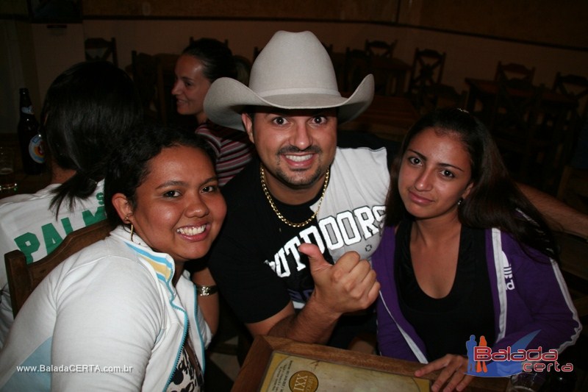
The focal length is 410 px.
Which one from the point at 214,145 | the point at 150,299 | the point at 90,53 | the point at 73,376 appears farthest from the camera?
the point at 90,53

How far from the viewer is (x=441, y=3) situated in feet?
26.8

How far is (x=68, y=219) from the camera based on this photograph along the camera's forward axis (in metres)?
1.62

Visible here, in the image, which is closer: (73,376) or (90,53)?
(73,376)

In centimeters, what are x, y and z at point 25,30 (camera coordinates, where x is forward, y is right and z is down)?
(476, -315, -194)

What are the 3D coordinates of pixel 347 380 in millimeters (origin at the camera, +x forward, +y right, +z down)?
(1191, 156, 542)

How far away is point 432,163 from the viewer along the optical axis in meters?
1.65

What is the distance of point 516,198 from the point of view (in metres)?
1.70

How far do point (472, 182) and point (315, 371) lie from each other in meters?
1.01

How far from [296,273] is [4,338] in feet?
3.89

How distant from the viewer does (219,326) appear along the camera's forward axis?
10.1ft

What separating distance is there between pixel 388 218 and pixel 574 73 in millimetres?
6811

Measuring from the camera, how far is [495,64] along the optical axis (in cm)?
767

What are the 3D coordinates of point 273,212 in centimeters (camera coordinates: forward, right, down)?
(187, -9, 8)

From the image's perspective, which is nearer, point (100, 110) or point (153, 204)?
point (153, 204)

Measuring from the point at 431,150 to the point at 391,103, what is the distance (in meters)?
3.17

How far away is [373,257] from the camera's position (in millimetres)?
1927

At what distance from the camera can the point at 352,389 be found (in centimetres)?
116

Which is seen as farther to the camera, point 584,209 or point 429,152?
point 584,209

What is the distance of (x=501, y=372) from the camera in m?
1.45

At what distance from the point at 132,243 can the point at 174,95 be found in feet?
6.83

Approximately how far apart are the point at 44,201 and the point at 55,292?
0.61m

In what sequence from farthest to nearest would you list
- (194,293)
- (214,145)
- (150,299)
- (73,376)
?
(214,145) → (194,293) → (150,299) → (73,376)
